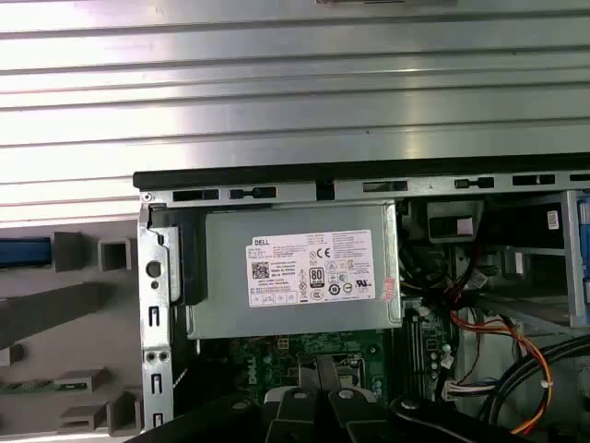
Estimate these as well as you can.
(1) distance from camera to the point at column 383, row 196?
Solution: 21.7 centimetres or so.
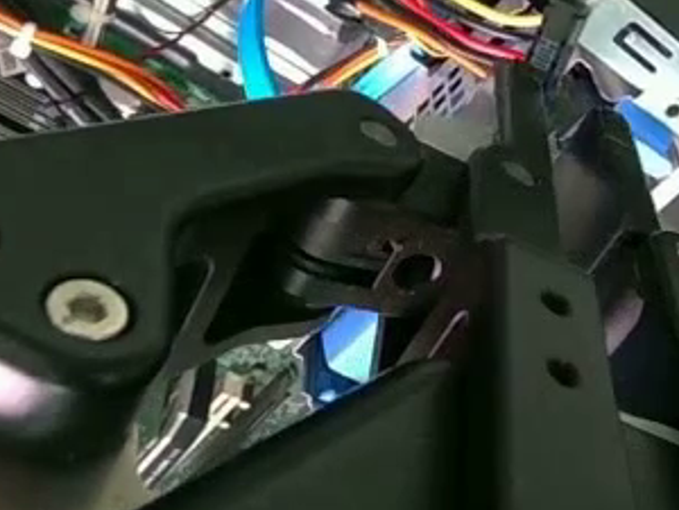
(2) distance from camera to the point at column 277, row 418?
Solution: 46.1 centimetres or so.
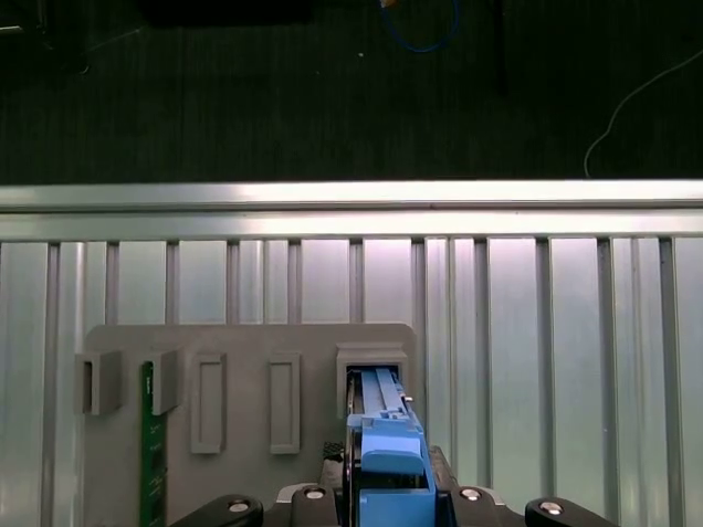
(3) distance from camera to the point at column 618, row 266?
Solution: 28.0 centimetres or so.
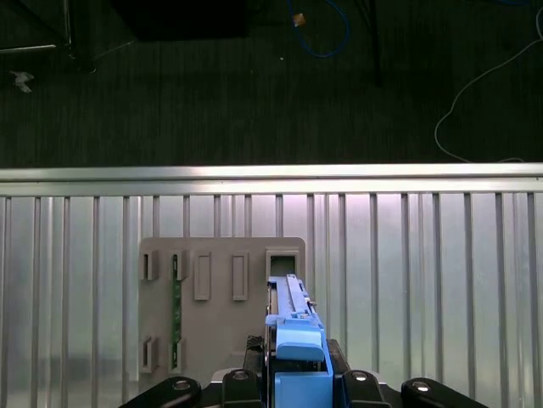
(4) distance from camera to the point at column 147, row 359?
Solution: 40.0 centimetres or so.
